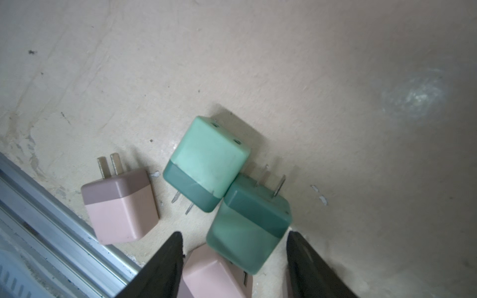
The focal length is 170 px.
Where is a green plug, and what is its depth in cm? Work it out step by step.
Pixel: (252, 221)
Endpoints: (224, 196), (282, 235)
Apparent span = √((282 - 224)² + (235 - 196)²) = 70 px
Physical span ≈ 4.0 cm
Depth = focal length · physical span / apparent span = 170 · 4.0 / 70 = 9.7 cm
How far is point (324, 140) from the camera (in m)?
0.112
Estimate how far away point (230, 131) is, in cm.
12.4
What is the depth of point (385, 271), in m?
0.114
